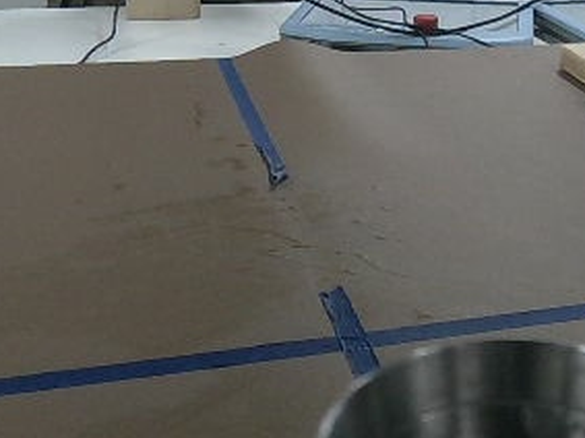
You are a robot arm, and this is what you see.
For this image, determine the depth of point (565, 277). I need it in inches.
15.4in.
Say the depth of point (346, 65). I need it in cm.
It's 69.1cm away.
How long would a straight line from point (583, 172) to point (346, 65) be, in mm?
My estimate is 242mm.
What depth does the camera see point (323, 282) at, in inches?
Roughly 15.4in.
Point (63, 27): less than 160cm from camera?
Yes.
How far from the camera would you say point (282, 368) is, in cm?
Around 33.5cm.
